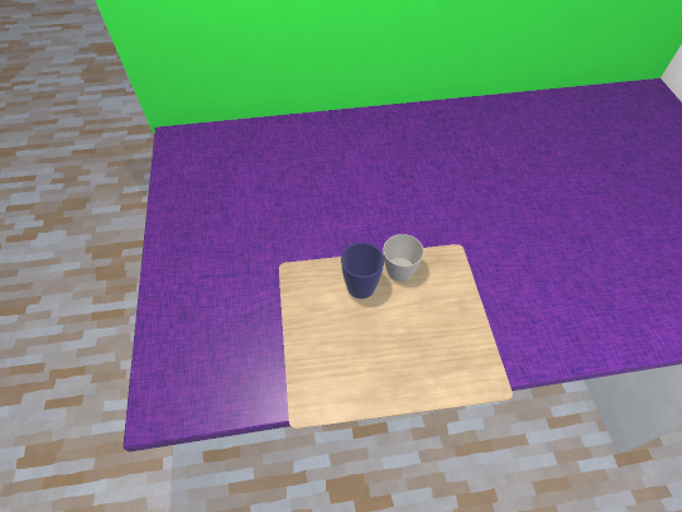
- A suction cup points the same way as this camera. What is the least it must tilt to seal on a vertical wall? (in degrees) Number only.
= 54
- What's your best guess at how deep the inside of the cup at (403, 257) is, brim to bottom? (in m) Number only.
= 0.056
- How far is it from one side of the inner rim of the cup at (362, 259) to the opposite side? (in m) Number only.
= 0.066
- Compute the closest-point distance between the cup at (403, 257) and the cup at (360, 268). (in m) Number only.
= 0.011
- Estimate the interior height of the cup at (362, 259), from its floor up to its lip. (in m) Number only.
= 0.082
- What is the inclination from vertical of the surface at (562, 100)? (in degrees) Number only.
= 90
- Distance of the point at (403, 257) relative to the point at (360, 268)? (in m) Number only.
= 0.088
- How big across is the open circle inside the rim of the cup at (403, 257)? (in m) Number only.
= 0.068
